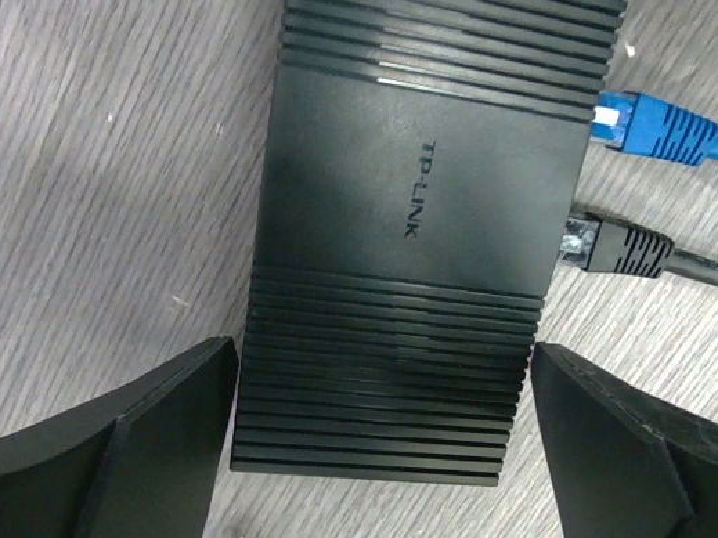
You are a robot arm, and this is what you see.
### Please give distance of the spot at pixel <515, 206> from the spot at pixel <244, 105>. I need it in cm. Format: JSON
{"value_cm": 6.5}

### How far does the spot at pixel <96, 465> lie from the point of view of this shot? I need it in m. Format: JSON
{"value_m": 0.083}

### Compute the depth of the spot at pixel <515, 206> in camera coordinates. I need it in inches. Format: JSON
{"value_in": 4.8}

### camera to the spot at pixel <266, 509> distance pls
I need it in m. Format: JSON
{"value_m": 0.173}

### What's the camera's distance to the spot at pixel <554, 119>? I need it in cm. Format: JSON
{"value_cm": 11.8}

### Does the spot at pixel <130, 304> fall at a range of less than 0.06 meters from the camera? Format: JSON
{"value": false}

